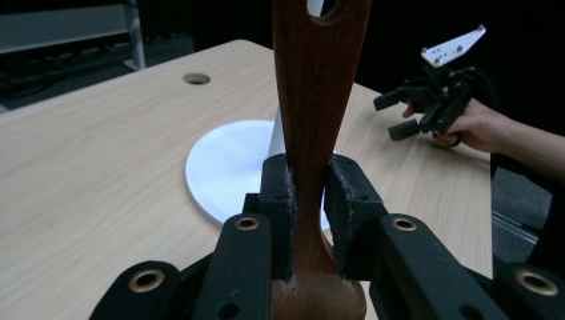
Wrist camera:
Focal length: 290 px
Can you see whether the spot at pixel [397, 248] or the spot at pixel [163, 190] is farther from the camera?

The spot at pixel [163, 190].

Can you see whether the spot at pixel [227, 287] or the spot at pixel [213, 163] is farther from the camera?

The spot at pixel [213, 163].

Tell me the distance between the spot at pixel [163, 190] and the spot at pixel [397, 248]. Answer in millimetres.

303 mm.

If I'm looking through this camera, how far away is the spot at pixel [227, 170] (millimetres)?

353 mm.

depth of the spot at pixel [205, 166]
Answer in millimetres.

348 mm.

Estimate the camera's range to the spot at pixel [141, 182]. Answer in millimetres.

324 mm.

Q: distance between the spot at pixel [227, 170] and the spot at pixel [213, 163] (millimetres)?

18 mm.

